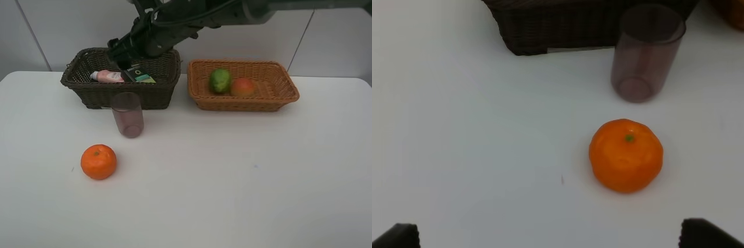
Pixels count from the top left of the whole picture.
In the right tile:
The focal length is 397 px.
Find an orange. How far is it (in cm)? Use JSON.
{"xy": [626, 155], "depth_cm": 39.2}
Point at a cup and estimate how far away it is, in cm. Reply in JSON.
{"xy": [646, 52], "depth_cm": 42.9}
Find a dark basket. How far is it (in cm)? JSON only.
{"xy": [587, 23], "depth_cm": 51.4}
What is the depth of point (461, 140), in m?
0.468
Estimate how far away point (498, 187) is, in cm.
43.2
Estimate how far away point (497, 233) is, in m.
0.401
